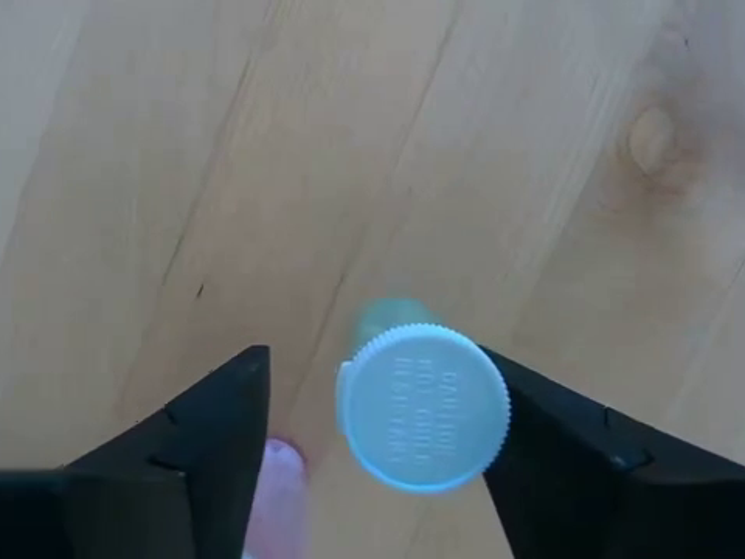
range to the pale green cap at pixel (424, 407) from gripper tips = 4 centimetres
